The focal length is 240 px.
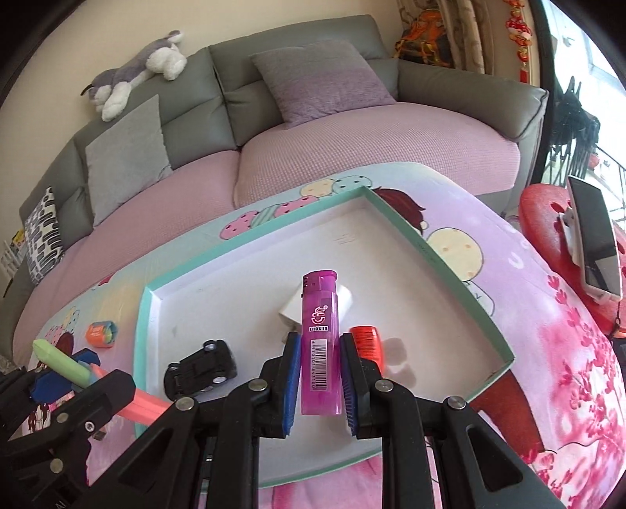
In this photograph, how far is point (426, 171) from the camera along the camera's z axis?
1.071 ft

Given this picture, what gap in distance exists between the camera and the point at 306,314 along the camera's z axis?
126mm

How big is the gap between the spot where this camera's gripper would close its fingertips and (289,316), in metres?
0.049

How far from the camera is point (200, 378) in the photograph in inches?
6.24

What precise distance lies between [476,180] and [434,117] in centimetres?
22.5

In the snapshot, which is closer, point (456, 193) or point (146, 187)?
point (456, 193)

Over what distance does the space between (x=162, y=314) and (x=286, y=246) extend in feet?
0.556

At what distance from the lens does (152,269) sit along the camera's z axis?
0.311m

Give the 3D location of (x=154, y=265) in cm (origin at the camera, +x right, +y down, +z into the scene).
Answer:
(-25.6, -1.7, 31.5)

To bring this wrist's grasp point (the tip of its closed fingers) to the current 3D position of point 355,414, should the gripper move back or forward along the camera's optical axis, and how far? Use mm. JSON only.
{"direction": "back", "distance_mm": 59}

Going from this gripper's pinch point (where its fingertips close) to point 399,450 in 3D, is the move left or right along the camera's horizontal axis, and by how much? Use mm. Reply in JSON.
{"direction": "right", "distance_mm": 20}

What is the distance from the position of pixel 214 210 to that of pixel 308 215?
0.271 metres

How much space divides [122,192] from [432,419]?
0.957 meters

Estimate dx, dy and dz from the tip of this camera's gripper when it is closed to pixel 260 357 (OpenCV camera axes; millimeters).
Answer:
(-48, 30, 57)

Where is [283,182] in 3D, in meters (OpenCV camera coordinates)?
(-0.063, -0.177, 0.424)

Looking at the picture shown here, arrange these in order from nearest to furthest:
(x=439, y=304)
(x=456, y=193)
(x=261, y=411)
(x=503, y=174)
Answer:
1. (x=261, y=411)
2. (x=439, y=304)
3. (x=456, y=193)
4. (x=503, y=174)

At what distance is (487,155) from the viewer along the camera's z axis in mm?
439

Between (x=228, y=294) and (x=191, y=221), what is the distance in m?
0.263

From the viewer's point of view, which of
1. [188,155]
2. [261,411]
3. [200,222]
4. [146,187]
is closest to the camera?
[261,411]

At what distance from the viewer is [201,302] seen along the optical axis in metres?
0.239

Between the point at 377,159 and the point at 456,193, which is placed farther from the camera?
the point at 377,159

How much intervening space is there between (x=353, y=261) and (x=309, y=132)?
19.03 inches

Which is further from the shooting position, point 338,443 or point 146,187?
point 146,187

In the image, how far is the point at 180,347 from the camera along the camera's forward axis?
20.9cm

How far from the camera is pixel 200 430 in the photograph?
0.062 metres

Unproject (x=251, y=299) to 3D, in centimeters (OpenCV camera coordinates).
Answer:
(-6.4, 2.2, 22.6)

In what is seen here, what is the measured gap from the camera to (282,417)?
0.068m
